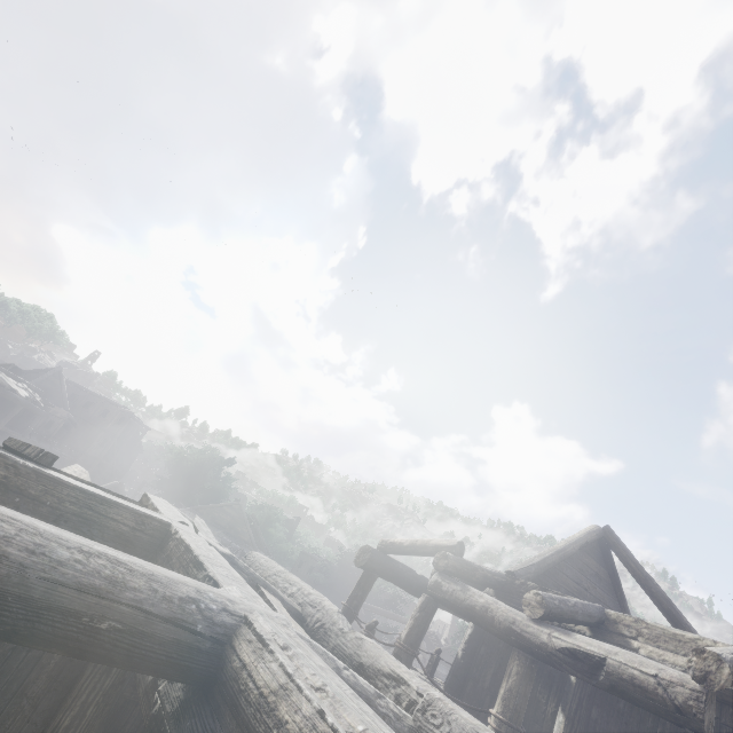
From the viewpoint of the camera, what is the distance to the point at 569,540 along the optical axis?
11.5 metres

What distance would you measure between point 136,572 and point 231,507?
43353mm

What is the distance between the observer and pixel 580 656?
5.41 meters

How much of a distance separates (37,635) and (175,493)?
55371 mm

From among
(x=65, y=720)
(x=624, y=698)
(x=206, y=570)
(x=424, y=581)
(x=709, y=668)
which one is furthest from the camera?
(x=424, y=581)

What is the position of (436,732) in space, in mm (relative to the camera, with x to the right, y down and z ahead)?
(569, 2954, 2959)

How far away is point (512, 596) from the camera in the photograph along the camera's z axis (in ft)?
28.6

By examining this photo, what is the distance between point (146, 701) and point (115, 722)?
463cm

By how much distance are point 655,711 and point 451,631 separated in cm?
8951

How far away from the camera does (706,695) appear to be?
4.36 metres

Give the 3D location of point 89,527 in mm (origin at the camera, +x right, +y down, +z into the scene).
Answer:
(-2787, 1622, 3693)

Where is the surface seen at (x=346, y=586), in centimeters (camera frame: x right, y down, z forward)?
(-216, 2371, 3941)

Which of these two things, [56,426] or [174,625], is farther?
[56,426]

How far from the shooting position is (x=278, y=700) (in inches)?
63.4

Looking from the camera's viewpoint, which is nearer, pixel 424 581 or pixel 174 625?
pixel 174 625

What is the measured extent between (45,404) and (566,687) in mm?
38642

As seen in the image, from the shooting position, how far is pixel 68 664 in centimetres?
354

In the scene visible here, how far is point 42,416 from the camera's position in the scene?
31031mm

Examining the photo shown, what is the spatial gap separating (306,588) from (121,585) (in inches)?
162

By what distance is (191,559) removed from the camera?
3.20 m

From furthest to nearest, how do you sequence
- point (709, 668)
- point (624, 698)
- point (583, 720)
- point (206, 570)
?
1. point (583, 720)
2. point (624, 698)
3. point (709, 668)
4. point (206, 570)

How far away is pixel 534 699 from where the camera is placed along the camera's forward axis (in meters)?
7.25

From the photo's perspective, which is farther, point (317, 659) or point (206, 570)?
point (206, 570)
